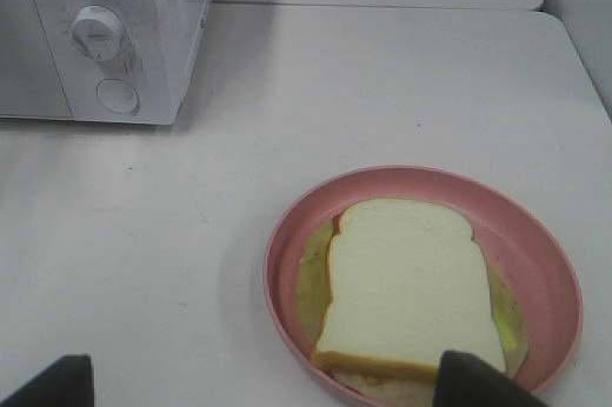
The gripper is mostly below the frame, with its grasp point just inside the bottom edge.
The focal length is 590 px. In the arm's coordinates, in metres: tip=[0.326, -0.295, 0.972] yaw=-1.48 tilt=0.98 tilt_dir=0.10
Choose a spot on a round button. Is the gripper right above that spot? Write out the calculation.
Round button: at (115, 94)
Spot straight below the gripper: below the picture
Error right in the picture ≈ -0.120 m
Error up in the picture ≈ 0.351 m
Picture right, in the arm's axes = (cos(yaw), sin(yaw)) = (cos(-1.48), sin(-1.48)) = (0.091, -0.996)
Picture up, in the arm's axes = (-sin(yaw), cos(yaw)) = (0.996, 0.091)
Move = error right × picture right + error up × picture up = -0.120 × (0.091, -0.996) + 0.351 × (0.996, 0.091) = (0.339, 0.151) m
Target = tip + move = (0.326, -0.295) + (0.339, 0.151) = (0.665, -0.144) m
Length of the move = √(0.339² + 0.151²) = 0.371 m
Lined up (within 0.02 m)? 0.371 ≥ 0.02, so no
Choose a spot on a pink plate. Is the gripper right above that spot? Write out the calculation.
Pink plate: at (516, 242)
Spot straight below the gripper: below the picture
Error right in the picture ≈ 0.191 m
Error up in the picture ≈ 0.207 m
Picture right, in the arm's axes = (cos(yaw), sin(yaw)) = (cos(-1.48), sin(-1.48)) = (0.091, -0.996)
Picture up, in the arm's axes = (-sin(yaw), cos(yaw)) = (0.996, 0.091)
Move = error right × picture right + error up × picture up = 0.191 × (0.091, -0.996) + 0.207 × (0.996, 0.091) = (0.224, -0.171) m
Target = tip + move = (0.326, -0.295) + (0.224, -0.171) = (0.550, -0.466) m
Length of the move = √(0.224² + (-0.171)²) = 0.282 m
Lined up (within 0.02 m)? 0.282 ≥ 0.02, so no
